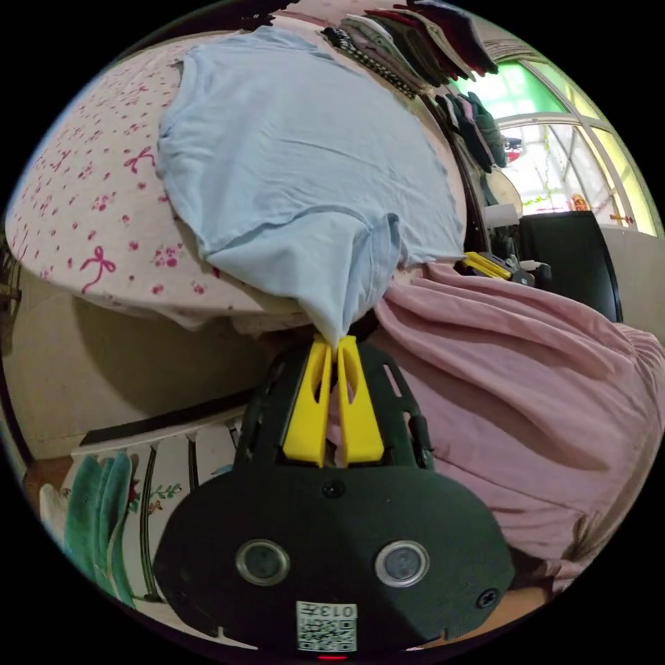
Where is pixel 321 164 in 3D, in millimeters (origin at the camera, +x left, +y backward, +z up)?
(12, -135, 158)

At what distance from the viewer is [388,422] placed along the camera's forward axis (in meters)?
0.07

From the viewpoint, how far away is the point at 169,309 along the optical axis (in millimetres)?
89

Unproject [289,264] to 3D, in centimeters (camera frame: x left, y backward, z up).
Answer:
(2.6, -10.8, 4.4)

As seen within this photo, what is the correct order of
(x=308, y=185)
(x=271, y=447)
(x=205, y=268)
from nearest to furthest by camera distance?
(x=271, y=447) < (x=205, y=268) < (x=308, y=185)

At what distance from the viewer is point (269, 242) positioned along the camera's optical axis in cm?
10.8

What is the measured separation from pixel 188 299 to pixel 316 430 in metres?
0.10

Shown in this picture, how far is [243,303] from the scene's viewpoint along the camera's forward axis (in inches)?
4.45

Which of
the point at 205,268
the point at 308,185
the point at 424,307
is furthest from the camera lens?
the point at 424,307

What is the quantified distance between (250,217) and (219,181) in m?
0.04

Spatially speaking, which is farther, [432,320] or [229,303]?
[432,320]

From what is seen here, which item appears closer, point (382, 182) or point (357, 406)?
point (357, 406)

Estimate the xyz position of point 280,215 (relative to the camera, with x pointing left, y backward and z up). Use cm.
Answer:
(3.8, -12.0, 8.8)

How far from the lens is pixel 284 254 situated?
107 millimetres

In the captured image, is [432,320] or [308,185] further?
[432,320]

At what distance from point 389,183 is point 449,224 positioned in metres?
0.21

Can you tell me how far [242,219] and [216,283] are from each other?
0.151 feet

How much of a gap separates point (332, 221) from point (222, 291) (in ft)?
0.32

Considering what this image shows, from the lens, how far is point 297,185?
125 millimetres

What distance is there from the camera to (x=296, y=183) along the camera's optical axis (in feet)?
0.41

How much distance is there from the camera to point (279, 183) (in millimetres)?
116

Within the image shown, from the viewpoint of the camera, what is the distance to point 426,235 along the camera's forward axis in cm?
25.1

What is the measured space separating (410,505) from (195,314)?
140 millimetres
